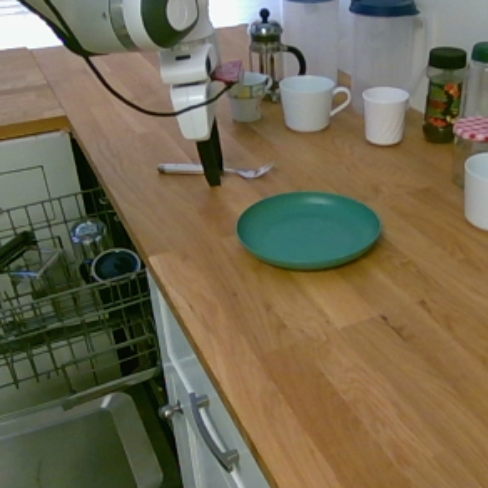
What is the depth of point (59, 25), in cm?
81.8
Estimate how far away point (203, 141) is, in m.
0.95
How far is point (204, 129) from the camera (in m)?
0.90
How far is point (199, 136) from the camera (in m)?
0.91
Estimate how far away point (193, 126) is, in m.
0.90
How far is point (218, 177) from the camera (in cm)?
99.7
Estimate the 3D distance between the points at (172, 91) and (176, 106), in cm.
2.1
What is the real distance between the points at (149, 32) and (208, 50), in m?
0.12
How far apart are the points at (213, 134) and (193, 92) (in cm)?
16.9
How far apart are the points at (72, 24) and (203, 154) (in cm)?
24.6
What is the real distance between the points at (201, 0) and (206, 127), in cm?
17.1
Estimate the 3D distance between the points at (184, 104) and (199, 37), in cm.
9.9
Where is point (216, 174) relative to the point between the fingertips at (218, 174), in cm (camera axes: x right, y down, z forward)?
0.6, 0.8, -5.3
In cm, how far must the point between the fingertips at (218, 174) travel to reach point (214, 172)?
5.6
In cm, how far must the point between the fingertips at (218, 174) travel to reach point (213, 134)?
6.6
